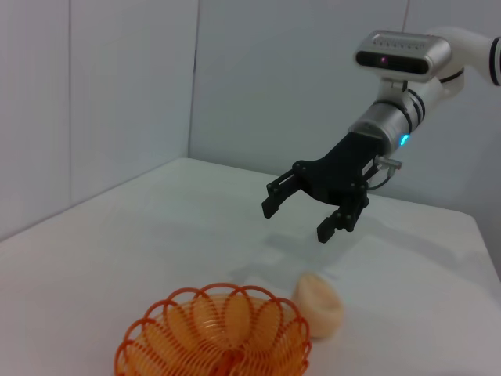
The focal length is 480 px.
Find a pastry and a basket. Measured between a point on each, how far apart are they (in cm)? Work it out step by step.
Pastry: pixel (321, 306), depth ≈ 45.1 cm
Basket: pixel (236, 292), depth ≈ 42.9 cm
Difference across the image ≈ 8.2 cm
Depth difference = 45.1 − 42.9 = 2.2 cm
Total distance = √(difference across the image² + depth difference²) = √(8.2² + 2.2²) = 8.5 cm
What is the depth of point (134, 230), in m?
0.641
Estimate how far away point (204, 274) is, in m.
0.554
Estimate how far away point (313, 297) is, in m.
0.456
